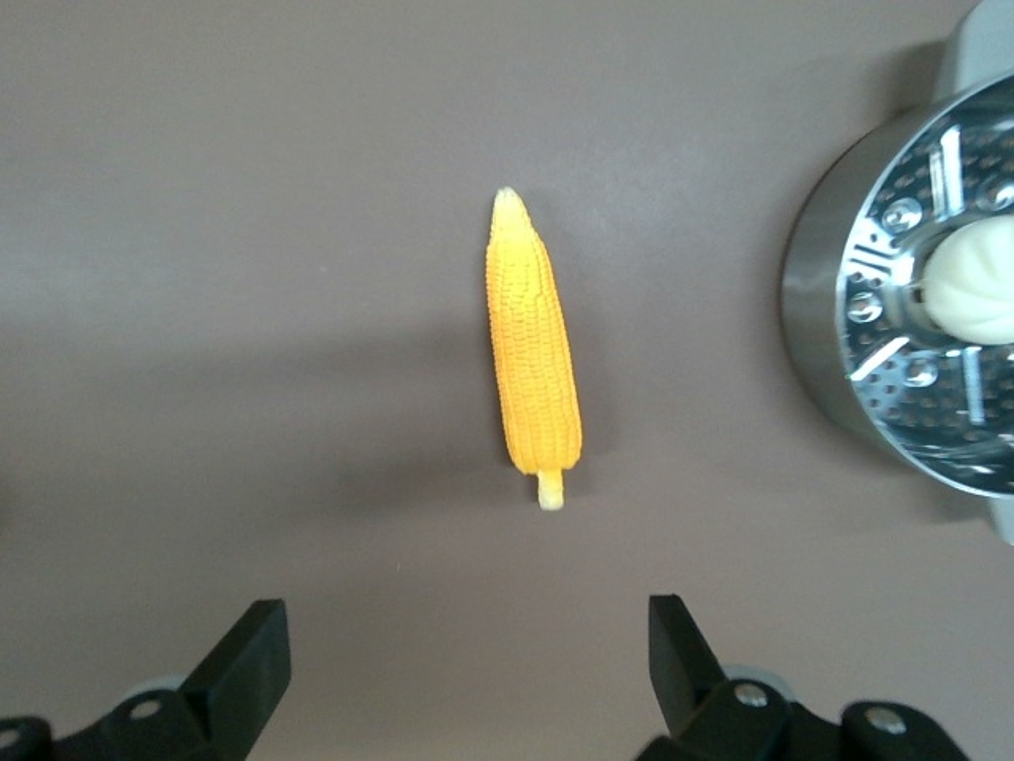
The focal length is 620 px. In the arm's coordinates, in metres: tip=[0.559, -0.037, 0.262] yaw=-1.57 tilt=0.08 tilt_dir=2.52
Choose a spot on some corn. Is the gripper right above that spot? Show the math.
Corn: at (541, 411)
Where the gripper would land: (506, 414)
Offset right in the image ≈ 0.022 m
Offset up in the image ≈ 0.004 m
Image right, in the arm's axes = (cos(yaw), sin(yaw)) = (cos(-1.57), sin(-1.57)) = (0.001, -1.000)
Image up, in the arm's axes = (-sin(yaw), cos(yaw)) = (1.000, 0.001)
Move = offset right * image right + offset up * image up = 0.022 * (0.001, -1.000) + 0.004 * (1.000, 0.001) = (0.004, -0.022) m
Goal = tip + move = (0.559, -0.037) + (0.004, -0.022) = (0.563, -0.059) m
Length of the move = sqrt(0.004^2 + (-0.022)^2) = 0.022 m
Lined up (within 0.02 m)? 0.022 >= 0.02, so no
